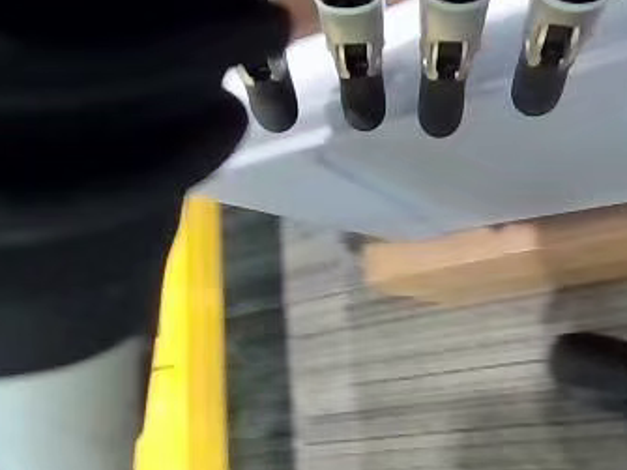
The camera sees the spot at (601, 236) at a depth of 16.0 inches.
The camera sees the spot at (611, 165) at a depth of 12.2 inches.
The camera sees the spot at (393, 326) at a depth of 25.5 inches.
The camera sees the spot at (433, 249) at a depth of 18.5 inches.
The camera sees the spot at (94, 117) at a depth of 2.4 inches.
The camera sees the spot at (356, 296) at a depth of 26.8 inches.
